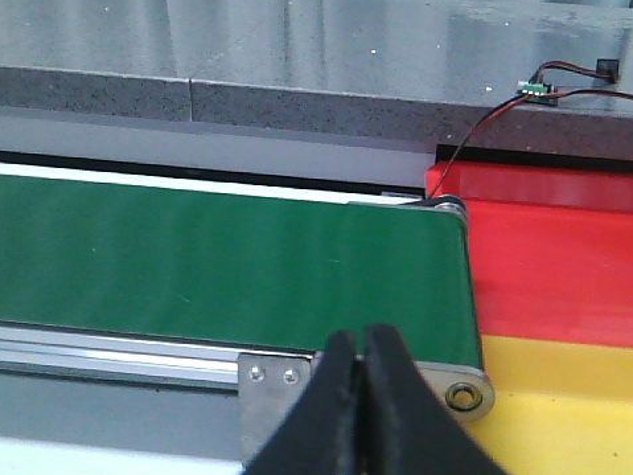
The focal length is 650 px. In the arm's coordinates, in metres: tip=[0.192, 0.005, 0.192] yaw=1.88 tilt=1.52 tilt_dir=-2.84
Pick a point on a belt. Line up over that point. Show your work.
Belt: pixel (204, 263)
Spot straight below the gripper: below the picture
Error right in the picture ≈ -0.085 m
Error up in the picture ≈ 0.215 m
Picture right, in the arm's axes = (cos(yaw), sin(yaw)) = (cos(1.88), sin(1.88)) = (-0.304, 0.953)
Picture up, in the arm's axes = (-sin(yaw), cos(yaw)) = (-0.953, -0.304)
Move = error right × picture right + error up × picture up = -0.085 × (-0.304, 0.953) + 0.215 × (-0.953, -0.304) = (-0.179, -0.146) m
Target = tip + move = (0.192, 0.005) + (-0.179, -0.146) = (0.013, -0.141) m
Length of the move = √((-0.179)² + (-0.146)²) = 0.231 m
Lined up already (within 0.02 m)? 0.231 ≥ 0.02, so no
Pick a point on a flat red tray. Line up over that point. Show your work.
Flat red tray: pixel (625, 258)
Spot straight below the gripper: below the picture
Error right in the picture ≈ 0.211 m
Error up in the picture ≈ 0.361 m
Picture right, in the arm's axes = (cos(yaw), sin(yaw)) = (cos(1.88), sin(1.88)) = (-0.304, 0.953)
Picture up, in the arm's axes = (-sin(yaw), cos(yaw)) = (-0.953, -0.304)
Move = error right × picture right + error up × picture up = 0.211 × (-0.304, 0.953) + 0.361 × (-0.953, -0.304) = (-0.408, 0.091) m
Target = tip + move = (0.192, 0.005) + (-0.408, 0.091) = (-0.216, 0.096) m
Length of the move = √((-0.408)² + 0.091²) = 0.418 m
Lined up already (within 0.02 m)? 0.418 ≥ 0.02, so no
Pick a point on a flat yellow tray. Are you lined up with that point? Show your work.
Flat yellow tray: pixel (625, 430)
Spot straight below the gripper: below the picture
Error right in the picture ≈ 0.144 m
Error up in the picture ≈ 0.180 m
Picture right, in the arm's axes = (cos(yaw), sin(yaw)) = (cos(1.88), sin(1.88)) = (-0.304, 0.953)
Picture up, in the arm's axes = (-sin(yaw), cos(yaw)) = (-0.953, -0.304)
Move = error right × picture right + error up × picture up = 0.144 × (-0.304, 0.953) + 0.180 × (-0.953, -0.304) = (-0.215, 0.083) m
Target = tip + move = (0.192, 0.005) + (-0.215, 0.083) = (-0.023, 0.088) m
Length of the move = √((-0.215)² + 0.083²) = 0.230 m
Lined up (within 0.02 m)? 0.230 ≥ 0.02, so no
